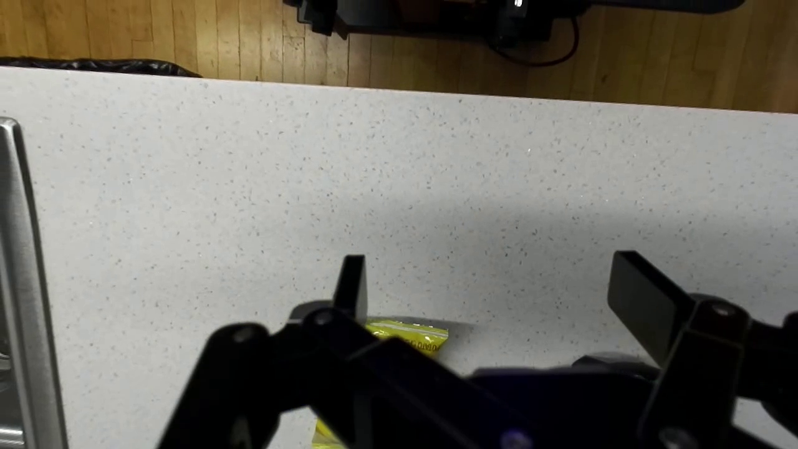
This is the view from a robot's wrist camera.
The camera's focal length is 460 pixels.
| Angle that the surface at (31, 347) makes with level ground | 2° |
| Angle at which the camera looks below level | 76° |
